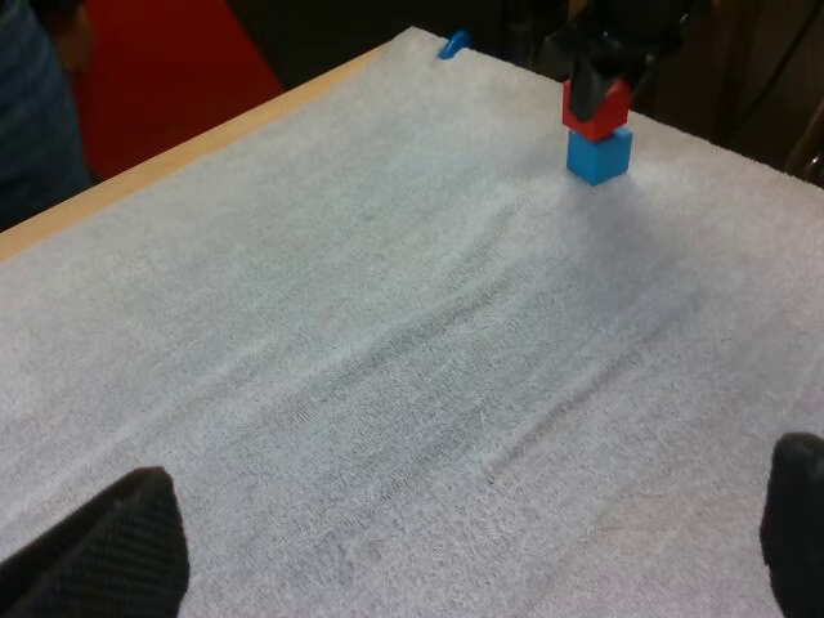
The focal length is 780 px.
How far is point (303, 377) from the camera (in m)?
0.551
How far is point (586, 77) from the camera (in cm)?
58.4
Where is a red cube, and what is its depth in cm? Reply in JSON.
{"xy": [610, 116], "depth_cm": 65.6}
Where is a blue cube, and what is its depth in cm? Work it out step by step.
Location: (596, 161)
Edges: (568, 159), (630, 153)
Span in the image = √((630 - 568)² + (159 - 153)²) = 62 px
Actual span ≈ 5.3 cm
Distance = focal length · actual span / span in the image = 780 · 5.3 / 62 = 66.7 cm
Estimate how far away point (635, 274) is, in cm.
61.0
